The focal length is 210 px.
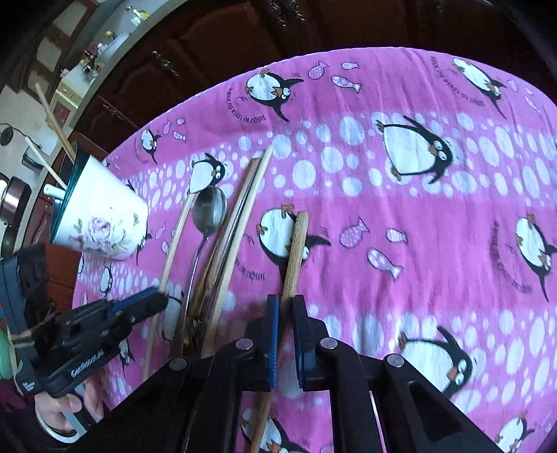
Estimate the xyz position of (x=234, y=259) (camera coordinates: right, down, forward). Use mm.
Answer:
(-33, 9, 154)

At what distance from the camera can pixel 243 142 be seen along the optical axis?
7.23 inches

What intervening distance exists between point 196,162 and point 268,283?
0.536ft

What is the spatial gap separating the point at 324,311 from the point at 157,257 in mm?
174

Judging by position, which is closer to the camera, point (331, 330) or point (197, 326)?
point (331, 330)

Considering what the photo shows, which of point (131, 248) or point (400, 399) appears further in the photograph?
point (131, 248)

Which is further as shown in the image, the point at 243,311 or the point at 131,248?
the point at 131,248

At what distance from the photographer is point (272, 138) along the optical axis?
17.1cm

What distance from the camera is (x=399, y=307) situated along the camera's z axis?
4.07 inches

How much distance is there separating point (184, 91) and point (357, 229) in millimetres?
819

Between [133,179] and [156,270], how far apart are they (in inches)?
7.65

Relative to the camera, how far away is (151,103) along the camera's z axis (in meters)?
0.60

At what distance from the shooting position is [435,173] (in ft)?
0.36

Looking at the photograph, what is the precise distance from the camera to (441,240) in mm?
104

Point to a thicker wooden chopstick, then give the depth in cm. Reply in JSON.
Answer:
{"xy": [297, 247], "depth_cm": 13.9}

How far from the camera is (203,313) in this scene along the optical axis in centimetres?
15.0

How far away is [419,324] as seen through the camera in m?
0.10

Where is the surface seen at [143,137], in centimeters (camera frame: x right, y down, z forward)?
(-20.0, -16.1, 23.8)

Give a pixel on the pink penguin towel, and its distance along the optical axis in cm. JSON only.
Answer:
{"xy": [435, 244], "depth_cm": 10.5}
